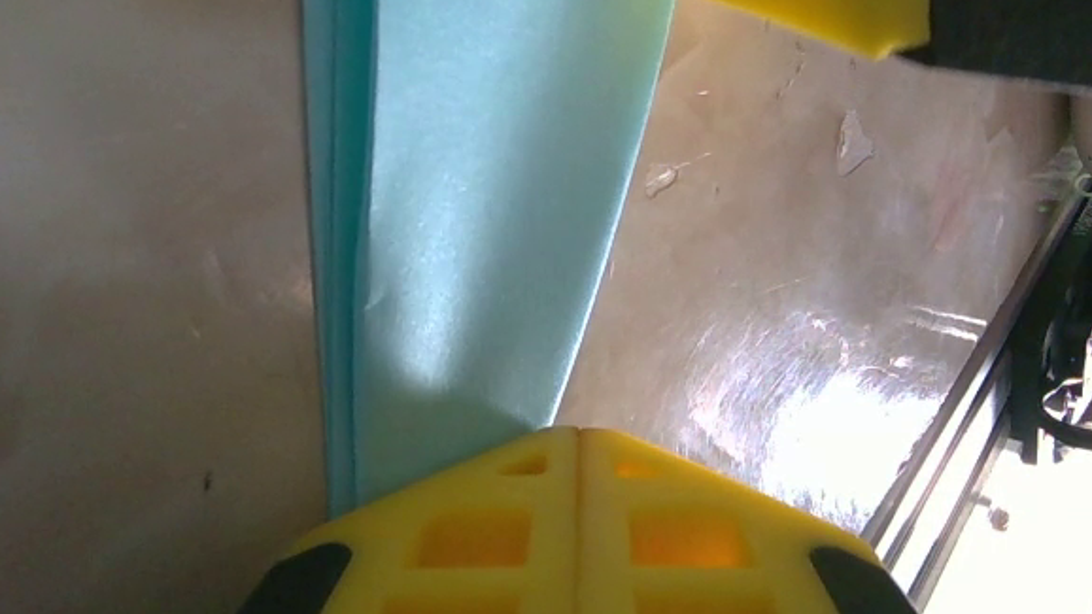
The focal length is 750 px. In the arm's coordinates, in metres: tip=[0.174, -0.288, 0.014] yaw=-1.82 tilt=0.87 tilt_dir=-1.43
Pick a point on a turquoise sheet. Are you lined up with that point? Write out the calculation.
Turquoise sheet: at (480, 116)
Spot straight below the gripper: (551, 455)
Error right in the picture ≈ -0.011 m
Error up in the picture ≈ 0.045 m
Picture right, in the arm's axes = (cos(yaw), sin(yaw)) = (cos(-1.82), sin(-1.82)) = (-0.247, -0.969)
Picture up, in the arm's axes = (-sin(yaw), cos(yaw)) = (0.969, -0.247)
Move = error right × picture right + error up × picture up = -0.011 × (-0.247, -0.969) + 0.045 × (0.969, -0.247) = (0.046, 0.000) m
New position = tip + move = (0.174, -0.288) + (0.046, 0.000) = (0.220, -0.288) m
Distance to move = √(0.046² + 0.000²) = 0.046 m
Lined up (within 0.02 m)? 0.046 ≥ 0.02, so no
